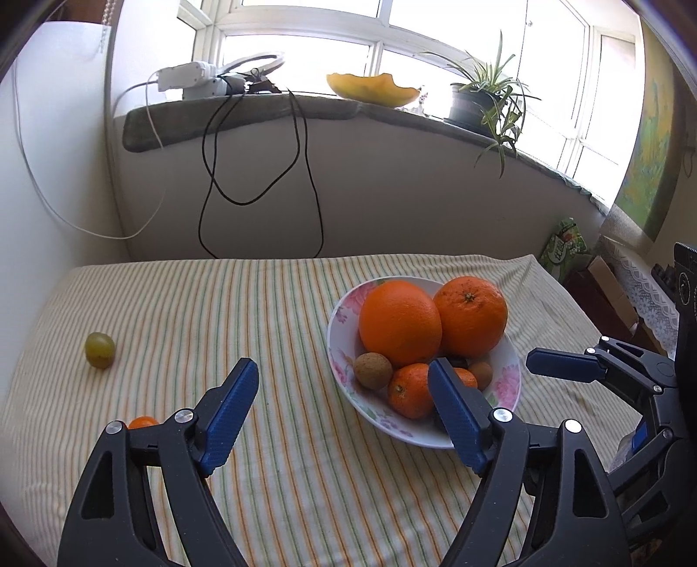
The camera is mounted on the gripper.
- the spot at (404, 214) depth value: 53.8 cm
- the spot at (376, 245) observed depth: 57.6 cm
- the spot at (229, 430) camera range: 7.9 cm
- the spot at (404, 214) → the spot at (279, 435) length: 48.6 cm
